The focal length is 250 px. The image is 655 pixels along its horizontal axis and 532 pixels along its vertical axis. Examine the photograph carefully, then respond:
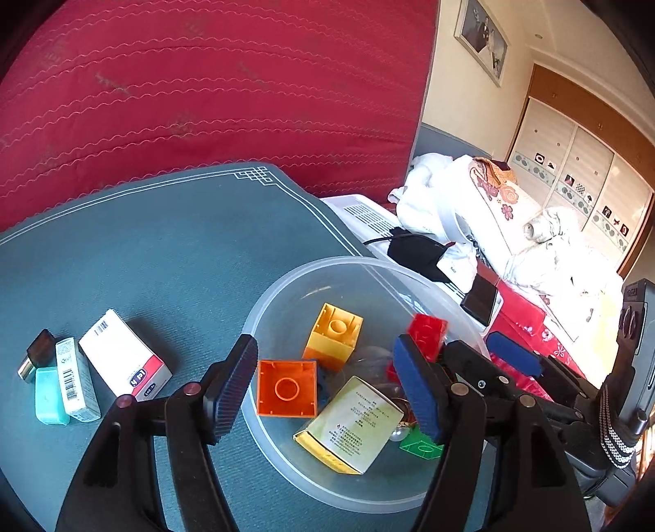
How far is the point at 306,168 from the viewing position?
2.270 feet

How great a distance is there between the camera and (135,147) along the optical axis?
35.7 cm

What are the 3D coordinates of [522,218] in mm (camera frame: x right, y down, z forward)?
(950, -262, 900)

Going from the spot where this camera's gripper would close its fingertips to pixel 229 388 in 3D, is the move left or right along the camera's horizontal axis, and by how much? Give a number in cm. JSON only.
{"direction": "left", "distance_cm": 3.4}

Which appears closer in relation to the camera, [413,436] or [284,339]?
[413,436]

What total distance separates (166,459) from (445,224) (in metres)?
0.637

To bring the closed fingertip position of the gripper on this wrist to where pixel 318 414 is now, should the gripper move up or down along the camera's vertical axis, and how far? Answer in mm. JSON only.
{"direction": "down", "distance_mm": 49}

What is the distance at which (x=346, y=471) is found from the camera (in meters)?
0.122

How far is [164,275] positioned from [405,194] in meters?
0.604

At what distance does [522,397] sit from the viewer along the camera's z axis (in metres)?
0.061

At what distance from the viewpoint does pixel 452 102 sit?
130.8 centimetres

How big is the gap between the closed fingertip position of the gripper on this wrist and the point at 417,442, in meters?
0.110

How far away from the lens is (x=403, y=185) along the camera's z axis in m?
1.111

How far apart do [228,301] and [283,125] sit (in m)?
0.523

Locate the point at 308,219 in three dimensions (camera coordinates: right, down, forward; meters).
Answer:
(-0.022, -0.080, 0.369)

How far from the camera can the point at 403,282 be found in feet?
0.861

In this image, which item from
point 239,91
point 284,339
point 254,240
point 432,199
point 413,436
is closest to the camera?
point 413,436

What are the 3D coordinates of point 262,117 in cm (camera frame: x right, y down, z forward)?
(-14.8, -37.8, 51.4)

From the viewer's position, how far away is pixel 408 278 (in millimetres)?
260

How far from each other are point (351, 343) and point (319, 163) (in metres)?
0.665

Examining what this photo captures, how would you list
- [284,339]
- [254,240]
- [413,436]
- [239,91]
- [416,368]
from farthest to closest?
[239,91]
[254,240]
[284,339]
[413,436]
[416,368]

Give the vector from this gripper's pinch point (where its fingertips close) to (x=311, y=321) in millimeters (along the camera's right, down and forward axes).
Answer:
(-11, 10, 95)

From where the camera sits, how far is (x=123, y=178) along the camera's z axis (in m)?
0.372

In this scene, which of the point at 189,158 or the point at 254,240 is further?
the point at 189,158

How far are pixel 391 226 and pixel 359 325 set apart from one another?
1.746ft

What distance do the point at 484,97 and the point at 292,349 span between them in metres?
2.590

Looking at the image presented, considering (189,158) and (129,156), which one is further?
(189,158)
